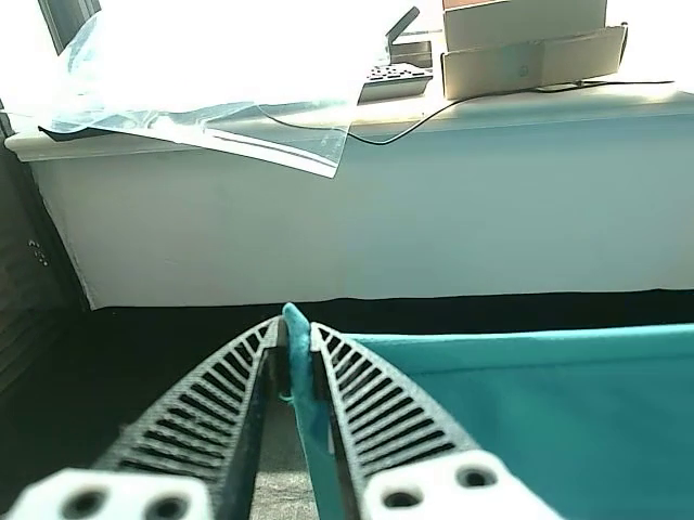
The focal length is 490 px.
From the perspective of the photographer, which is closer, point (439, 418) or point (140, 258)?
point (439, 418)

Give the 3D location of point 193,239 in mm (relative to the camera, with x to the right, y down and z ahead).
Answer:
(-194, -18, 678)

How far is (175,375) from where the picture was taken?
0.645 meters

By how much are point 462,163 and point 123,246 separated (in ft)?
1.558

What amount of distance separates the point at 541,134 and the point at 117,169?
1.700ft

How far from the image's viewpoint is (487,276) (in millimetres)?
640

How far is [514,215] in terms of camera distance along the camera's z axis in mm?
595

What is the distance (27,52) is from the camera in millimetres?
647

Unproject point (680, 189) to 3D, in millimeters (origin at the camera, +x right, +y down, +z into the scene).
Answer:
(387, -72, 555)

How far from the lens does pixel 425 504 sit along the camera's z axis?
72 mm

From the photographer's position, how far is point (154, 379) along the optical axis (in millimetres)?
644

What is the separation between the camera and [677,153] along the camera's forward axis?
0.536m

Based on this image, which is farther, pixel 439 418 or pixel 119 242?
pixel 119 242

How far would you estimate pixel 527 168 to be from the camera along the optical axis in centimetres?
56.5

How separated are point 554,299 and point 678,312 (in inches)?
5.66

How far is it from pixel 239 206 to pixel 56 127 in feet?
0.762

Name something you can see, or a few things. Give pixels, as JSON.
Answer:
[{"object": "teal cloth", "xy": [542, 413]}]
